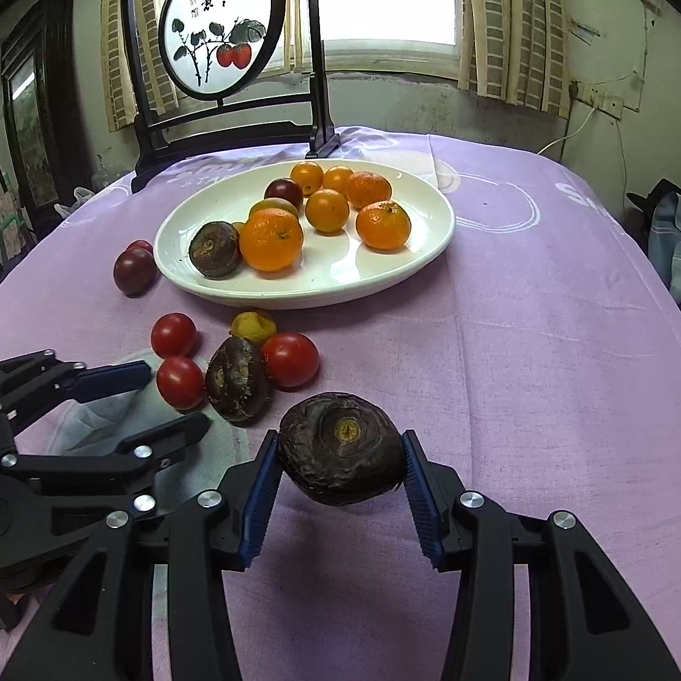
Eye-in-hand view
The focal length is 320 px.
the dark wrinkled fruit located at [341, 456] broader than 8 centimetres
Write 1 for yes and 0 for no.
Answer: 0
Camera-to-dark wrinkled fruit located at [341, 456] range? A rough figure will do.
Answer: That's 11 centimetres.
